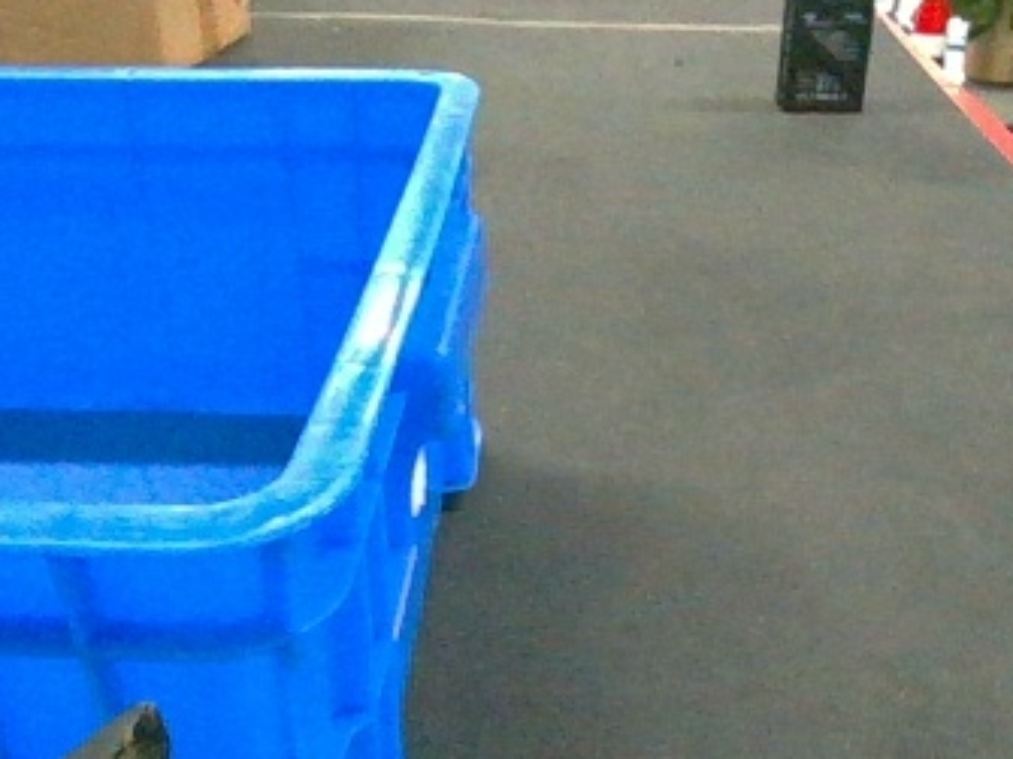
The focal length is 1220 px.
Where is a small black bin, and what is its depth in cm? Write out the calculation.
Pixel: (830, 31)
Edges: (782, 30), (873, 37)
Apparent span = √((873 − 782)² + (37 − 30)²) = 91 px
Real span ≈ 8.0 cm
Distance from the camera = focal length × real span / apparent span = 1220 × 8.0 / 91 = 107.3 cm
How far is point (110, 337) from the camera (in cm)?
54.1
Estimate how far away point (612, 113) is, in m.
1.09
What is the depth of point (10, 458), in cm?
53.7
